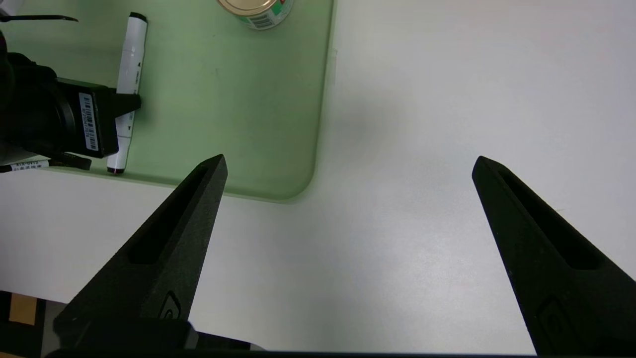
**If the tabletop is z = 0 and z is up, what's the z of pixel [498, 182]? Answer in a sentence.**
Measured up from the tabletop, pixel [498, 182] is at 18.5 centimetres.

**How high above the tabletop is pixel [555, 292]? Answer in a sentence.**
Relative to the tabletop, the height of pixel [555, 292] is 21.3 centimetres.

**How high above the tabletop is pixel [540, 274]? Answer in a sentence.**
Pixel [540, 274] is 20.7 centimetres above the tabletop.

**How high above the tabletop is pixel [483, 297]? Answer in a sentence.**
Relative to the tabletop, the height of pixel [483, 297] is 0.0 centimetres.

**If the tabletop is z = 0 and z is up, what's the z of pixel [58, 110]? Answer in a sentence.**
Pixel [58, 110] is 9.2 centimetres above the tabletop.

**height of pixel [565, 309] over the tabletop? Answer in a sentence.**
Relative to the tabletop, the height of pixel [565, 309] is 21.6 centimetres.

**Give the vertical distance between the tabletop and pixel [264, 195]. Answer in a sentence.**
Pixel [264, 195] is 0.0 centimetres above the tabletop.

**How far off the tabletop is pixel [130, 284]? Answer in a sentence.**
Relative to the tabletop, the height of pixel [130, 284] is 23.0 centimetres.

